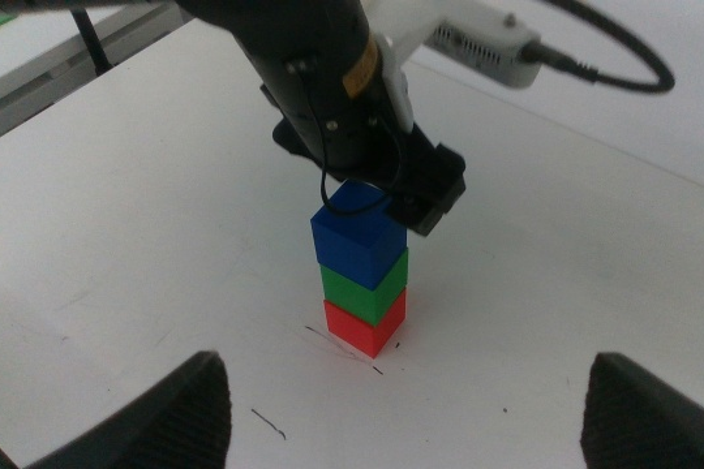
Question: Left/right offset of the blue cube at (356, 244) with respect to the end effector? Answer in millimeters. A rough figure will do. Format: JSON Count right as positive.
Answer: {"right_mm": -22}

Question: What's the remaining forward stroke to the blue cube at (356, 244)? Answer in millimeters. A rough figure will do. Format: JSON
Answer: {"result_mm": 263}

